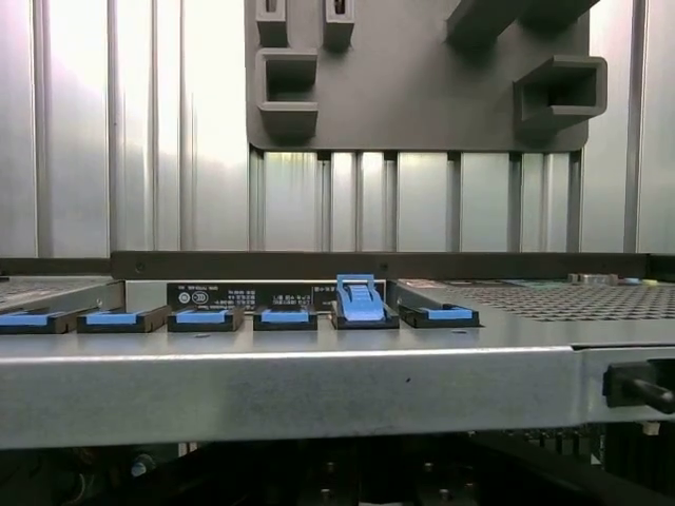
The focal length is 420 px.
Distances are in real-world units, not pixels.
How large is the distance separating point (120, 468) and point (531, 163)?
29.5 cm

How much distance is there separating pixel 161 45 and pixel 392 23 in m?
0.14

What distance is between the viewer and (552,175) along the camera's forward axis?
0.861 feet

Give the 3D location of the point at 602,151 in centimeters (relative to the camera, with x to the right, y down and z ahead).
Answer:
(17.0, -6.9, 26.3)

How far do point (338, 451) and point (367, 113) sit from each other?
0.20 m

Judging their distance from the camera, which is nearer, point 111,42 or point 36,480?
point 36,480

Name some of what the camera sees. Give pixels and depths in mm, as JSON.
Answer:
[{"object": "blue-latched rail", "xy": [359, 300], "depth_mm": 115}]

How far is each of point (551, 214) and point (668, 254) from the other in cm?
6.6

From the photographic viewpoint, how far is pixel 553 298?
0.16 meters

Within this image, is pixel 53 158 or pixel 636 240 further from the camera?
pixel 636 240

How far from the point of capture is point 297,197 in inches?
9.79

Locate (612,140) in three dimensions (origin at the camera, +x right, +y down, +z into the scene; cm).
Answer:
(17.7, -7.5, 26.4)

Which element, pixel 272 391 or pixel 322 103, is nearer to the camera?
pixel 272 391

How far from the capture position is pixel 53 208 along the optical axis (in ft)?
0.77

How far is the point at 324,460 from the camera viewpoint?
0.296ft

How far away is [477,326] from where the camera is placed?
0.344 feet

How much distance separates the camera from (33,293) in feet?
0.55

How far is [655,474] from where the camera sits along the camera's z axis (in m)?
0.25
